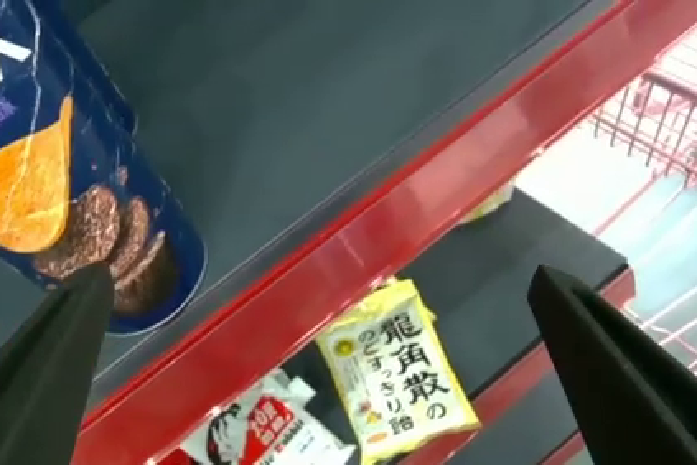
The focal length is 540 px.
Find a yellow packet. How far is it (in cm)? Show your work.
Position in the image: (397, 378)
Opposite edges: (338, 392), (443, 350)
Span in the image = √((443 - 338)² + (392 - 350)²) = 113 px
True span ≈ 12.7 cm
Distance = focal length × true span / span in the image = 540 × 12.7 / 113 = 60.7 cm
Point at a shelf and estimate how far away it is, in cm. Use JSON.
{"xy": [302, 114], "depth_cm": 27.2}
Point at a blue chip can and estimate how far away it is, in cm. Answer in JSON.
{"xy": [5, 149], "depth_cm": 15.2}
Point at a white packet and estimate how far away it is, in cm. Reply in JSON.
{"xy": [272, 454], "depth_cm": 60.0}
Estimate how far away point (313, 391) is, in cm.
63.3
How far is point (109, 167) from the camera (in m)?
0.180
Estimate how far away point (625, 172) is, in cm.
118.7
